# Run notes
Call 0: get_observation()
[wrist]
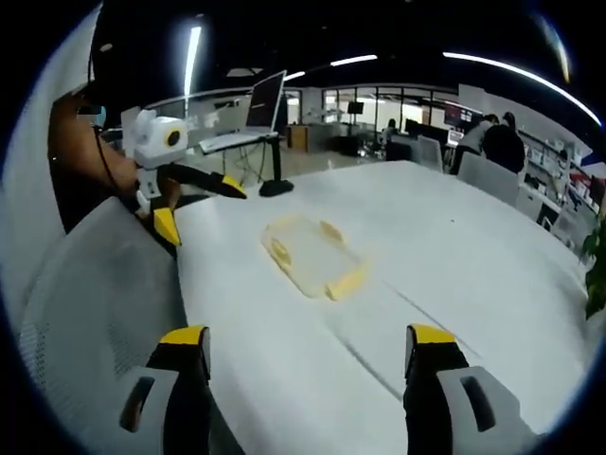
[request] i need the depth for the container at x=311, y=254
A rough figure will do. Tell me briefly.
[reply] Looks like 32 centimeters.
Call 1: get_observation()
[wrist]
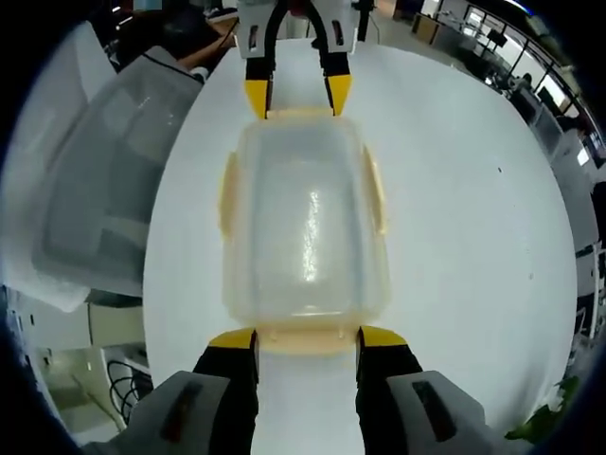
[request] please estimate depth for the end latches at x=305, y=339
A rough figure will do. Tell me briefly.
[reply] Roughly 10 centimeters.
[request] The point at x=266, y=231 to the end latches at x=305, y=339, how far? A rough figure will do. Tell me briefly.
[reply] About 10 centimeters apart.
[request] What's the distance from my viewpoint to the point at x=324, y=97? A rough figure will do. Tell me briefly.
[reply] 27 centimeters or so.
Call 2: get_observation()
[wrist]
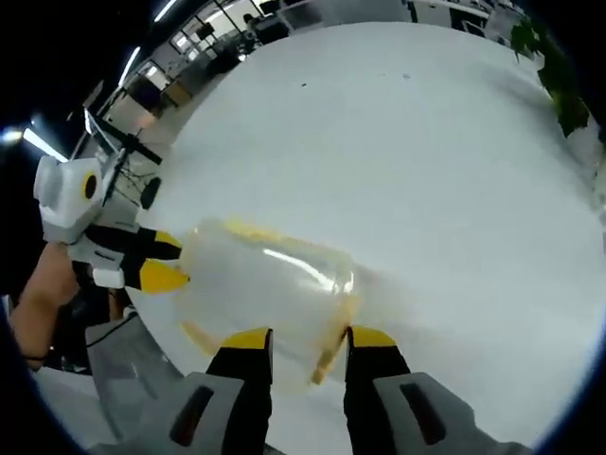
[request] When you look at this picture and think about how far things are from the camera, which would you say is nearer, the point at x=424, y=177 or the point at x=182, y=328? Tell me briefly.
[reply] The point at x=424, y=177 sits closer.
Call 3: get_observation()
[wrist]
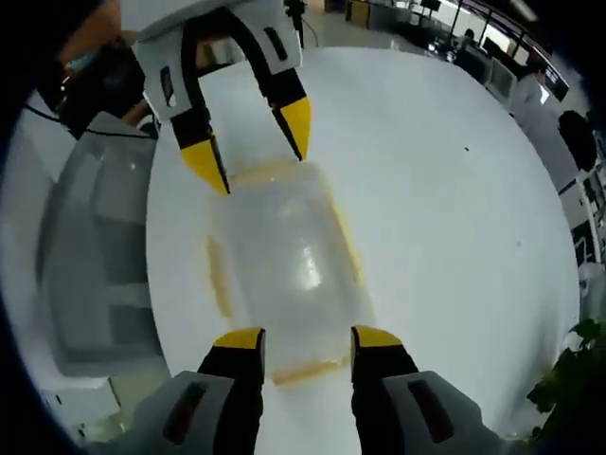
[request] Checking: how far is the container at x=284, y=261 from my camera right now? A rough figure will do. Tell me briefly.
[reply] I'd estimate 22 centimeters.
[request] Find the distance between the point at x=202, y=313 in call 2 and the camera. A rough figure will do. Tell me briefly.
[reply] Its depth is about 25 centimeters.
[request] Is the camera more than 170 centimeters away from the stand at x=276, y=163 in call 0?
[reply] No.
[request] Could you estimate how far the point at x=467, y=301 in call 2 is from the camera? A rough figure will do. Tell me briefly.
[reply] 14 centimeters.
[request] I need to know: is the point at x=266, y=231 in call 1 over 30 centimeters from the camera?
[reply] No.
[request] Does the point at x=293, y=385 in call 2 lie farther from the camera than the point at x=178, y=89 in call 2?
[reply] No.
